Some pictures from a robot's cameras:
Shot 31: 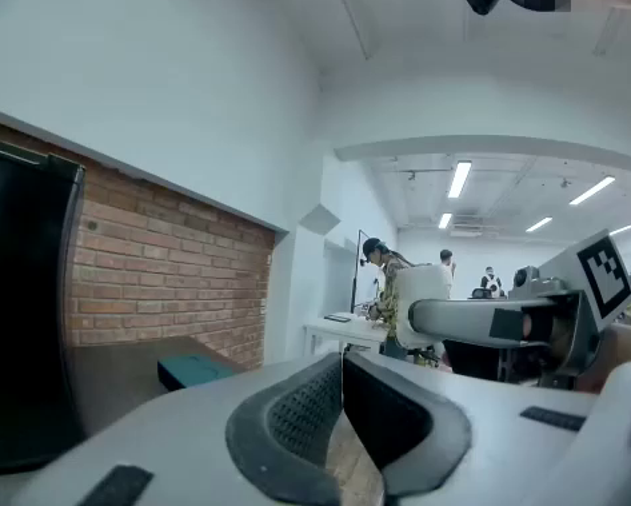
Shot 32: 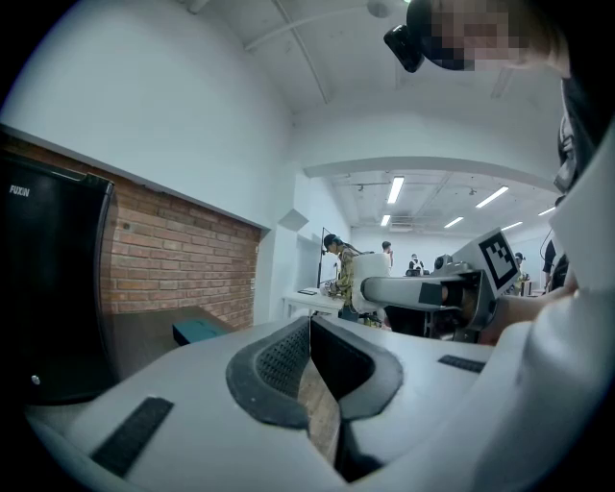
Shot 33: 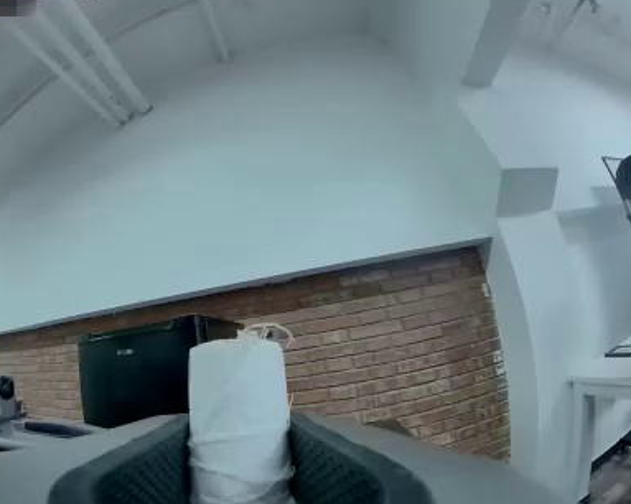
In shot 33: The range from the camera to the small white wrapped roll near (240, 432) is 8 centimetres.
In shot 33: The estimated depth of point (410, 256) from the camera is 110 centimetres.
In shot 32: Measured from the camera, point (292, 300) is 138 centimetres away.
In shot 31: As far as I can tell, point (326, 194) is 141 centimetres from the camera.
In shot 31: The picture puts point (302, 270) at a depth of 147 centimetres.
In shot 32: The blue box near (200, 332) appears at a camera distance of 43 centimetres.
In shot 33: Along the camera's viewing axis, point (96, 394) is 40 centimetres out.
